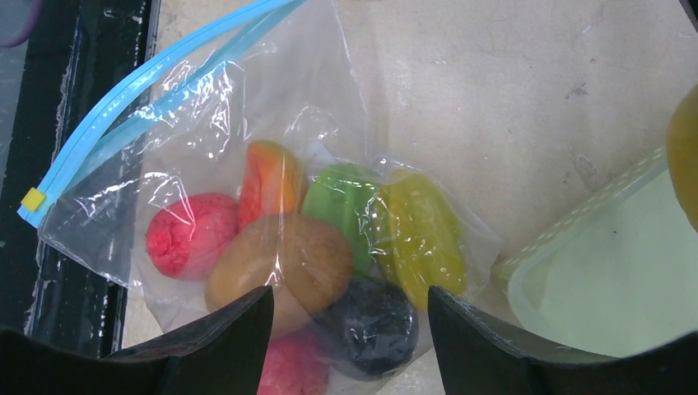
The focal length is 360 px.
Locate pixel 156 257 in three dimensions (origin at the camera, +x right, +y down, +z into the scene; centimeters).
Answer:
(-13.4, 3.8, 23.9)

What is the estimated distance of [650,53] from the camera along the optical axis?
28.0 centimetres

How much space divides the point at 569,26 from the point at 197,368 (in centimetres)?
34.9

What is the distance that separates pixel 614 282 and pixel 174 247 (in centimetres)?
31.4

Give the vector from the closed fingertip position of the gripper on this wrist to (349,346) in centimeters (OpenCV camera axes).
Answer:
(-0.1, 4.8, 6.0)

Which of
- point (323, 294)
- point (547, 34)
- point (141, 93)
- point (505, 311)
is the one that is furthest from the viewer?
point (547, 34)

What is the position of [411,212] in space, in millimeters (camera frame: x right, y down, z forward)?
(36, 7, 228)

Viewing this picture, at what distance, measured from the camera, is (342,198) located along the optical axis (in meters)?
0.229

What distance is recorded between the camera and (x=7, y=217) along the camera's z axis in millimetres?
315

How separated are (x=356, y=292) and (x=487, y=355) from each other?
5.33 inches

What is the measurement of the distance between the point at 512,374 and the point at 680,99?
12.66 inches

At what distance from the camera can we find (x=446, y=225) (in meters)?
0.229

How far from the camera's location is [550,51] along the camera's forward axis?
289 mm

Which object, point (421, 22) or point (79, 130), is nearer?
point (79, 130)

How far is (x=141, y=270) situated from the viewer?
305mm

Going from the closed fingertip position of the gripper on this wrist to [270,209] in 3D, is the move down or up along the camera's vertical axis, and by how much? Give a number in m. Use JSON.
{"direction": "up", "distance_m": 0.031}

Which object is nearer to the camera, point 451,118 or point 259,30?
point 259,30

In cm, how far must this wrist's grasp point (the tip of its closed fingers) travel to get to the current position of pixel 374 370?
8.9

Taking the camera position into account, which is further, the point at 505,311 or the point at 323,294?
the point at 505,311

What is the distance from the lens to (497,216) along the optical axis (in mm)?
278

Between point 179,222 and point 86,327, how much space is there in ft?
0.511

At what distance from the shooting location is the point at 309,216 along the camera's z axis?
0.718 feet

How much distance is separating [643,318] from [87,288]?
1.447 ft

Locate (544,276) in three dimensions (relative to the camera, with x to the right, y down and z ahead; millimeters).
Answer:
(143, 56, 268)

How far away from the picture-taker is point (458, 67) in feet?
0.969

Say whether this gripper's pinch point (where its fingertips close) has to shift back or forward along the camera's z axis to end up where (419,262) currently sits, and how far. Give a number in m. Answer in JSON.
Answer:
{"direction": "forward", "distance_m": 0.073}

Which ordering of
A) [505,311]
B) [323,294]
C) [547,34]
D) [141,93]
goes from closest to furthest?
[323,294]
[141,93]
[505,311]
[547,34]
